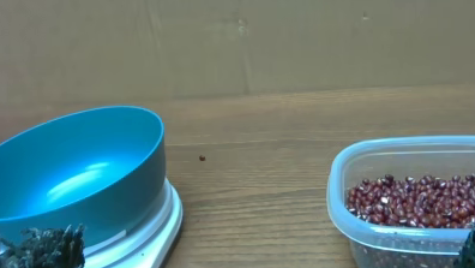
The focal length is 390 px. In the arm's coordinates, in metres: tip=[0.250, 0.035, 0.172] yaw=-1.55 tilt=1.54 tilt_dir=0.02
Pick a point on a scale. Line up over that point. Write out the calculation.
Scale: at (126, 258)
Spot straight below the gripper: below the picture
Gap right in the picture ≈ -0.140 m
Gap up in the picture ≈ 0.157 m
Picture right, in the arm's axes = (cos(yaw), sin(yaw)) = (cos(-1.55), sin(-1.55)) = (0.021, -1.000)
Picture up, in the arm's axes = (-sin(yaw), cos(yaw)) = (1.000, 0.021)
Move = gap right * picture right + gap up * picture up = -0.140 * (0.021, -1.000) + 0.157 * (1.000, 0.021) = (0.154, 0.143) m
New position = tip + move = (0.250, 0.035) + (0.154, 0.143) = (0.404, 0.178) m
Length of the move = sqrt(0.154^2 + 0.143^2) = 0.210 m
Lined up to begin with (within 0.02 m)? 0.210 >= 0.02, so no
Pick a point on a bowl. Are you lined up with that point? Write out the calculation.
Bowl: at (73, 174)
Spot straight below the gripper: below the picture
Gap right in the picture ≈ -0.224 m
Gap up in the picture ≈ 0.255 m
Picture right, in the arm's axes = (cos(yaw), sin(yaw)) = (cos(-1.55), sin(-1.55)) = (0.021, -1.000)
Picture up, in the arm's axes = (-sin(yaw), cos(yaw)) = (1.000, 0.021)
Move = gap right * picture right + gap up * picture up = -0.224 * (0.021, -1.000) + 0.255 * (1.000, 0.021) = (0.250, 0.229) m
New position = tip + move = (0.250, 0.035) + (0.250, 0.229) = (0.500, 0.264) m
Length of the move = sqrt(0.250^2 + 0.229^2) = 0.339 m
Lined up (within 0.02 m)? 0.339 >= 0.02, so no
